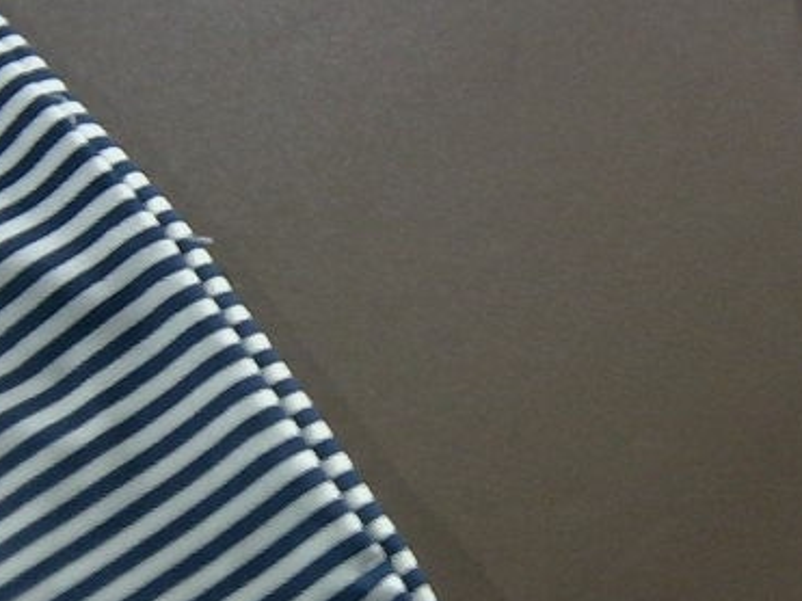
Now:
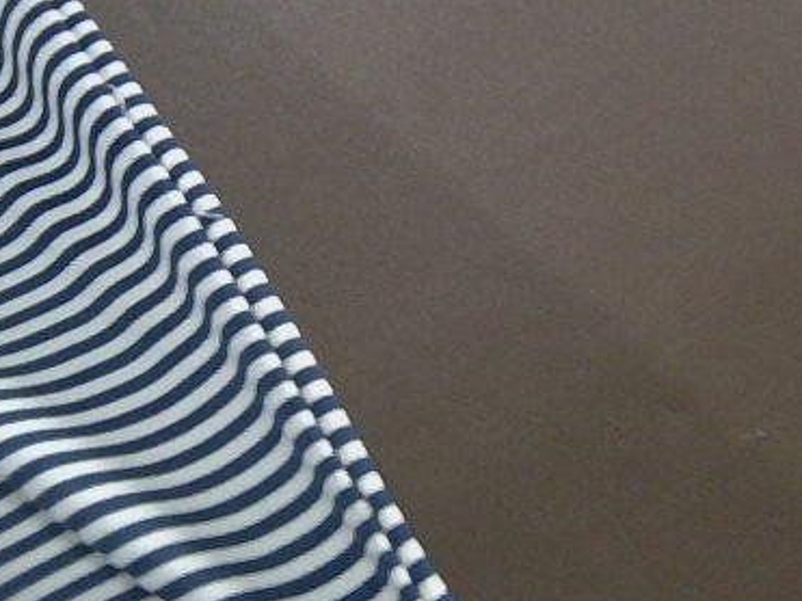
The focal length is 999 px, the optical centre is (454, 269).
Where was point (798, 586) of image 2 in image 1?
out of view
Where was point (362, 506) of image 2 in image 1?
moved
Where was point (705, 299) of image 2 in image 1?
[695, 468]
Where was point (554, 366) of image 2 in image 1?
[503, 556]
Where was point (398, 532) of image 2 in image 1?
moved
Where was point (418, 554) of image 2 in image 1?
moved
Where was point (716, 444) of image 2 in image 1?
out of view
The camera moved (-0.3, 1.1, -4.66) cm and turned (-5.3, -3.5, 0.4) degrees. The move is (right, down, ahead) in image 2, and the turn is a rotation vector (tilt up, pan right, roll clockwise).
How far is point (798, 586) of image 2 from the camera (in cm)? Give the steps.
In image 1: out of view, so can't triangulate
Estimated depth ~ 20.2 cm
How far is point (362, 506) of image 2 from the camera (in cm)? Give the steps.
In image 1: it moved, so can't triangulate
Estimated depth ~ 17.2 cm
